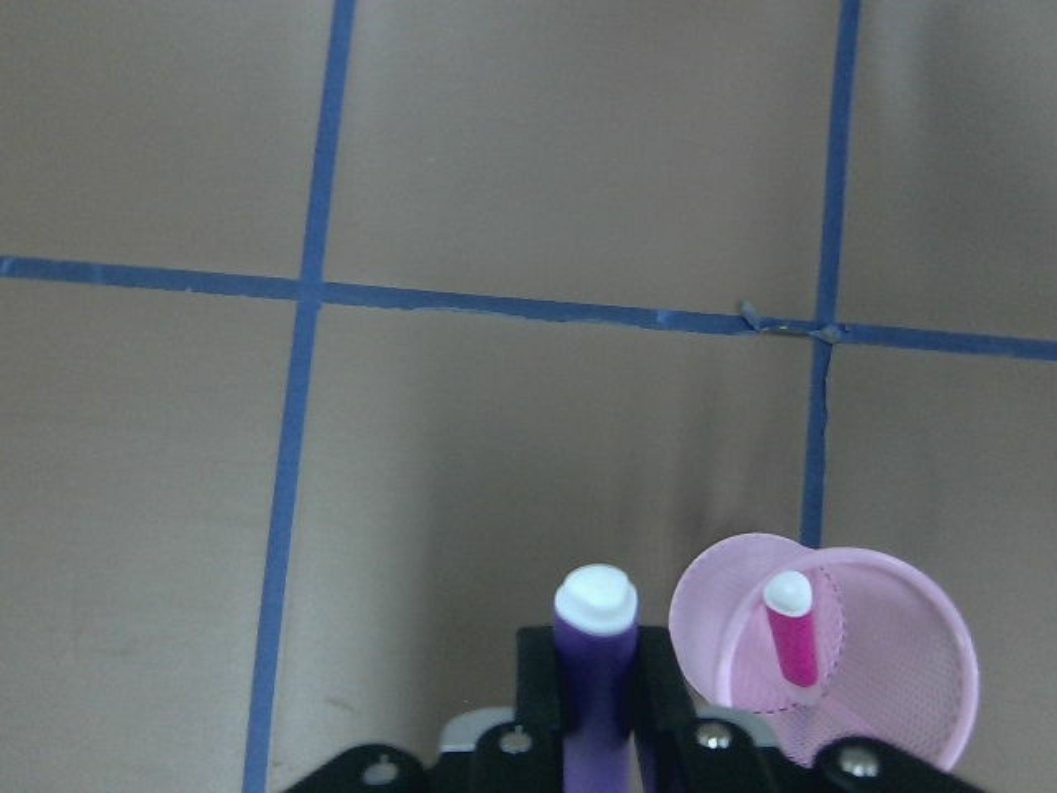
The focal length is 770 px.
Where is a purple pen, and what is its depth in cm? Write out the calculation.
Position in the image: (597, 602)
Opposite edges: (562, 679), (630, 679)
Size in the image = 630 − 562 = 68 px
Real size ≈ 1.2 cm
Depth = focal length × real size ÷ size in the image = 770 × 1.2 ÷ 68 = 13.6 cm
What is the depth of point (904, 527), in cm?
36.4
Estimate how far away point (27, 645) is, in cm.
34.4
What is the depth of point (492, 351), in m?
0.36
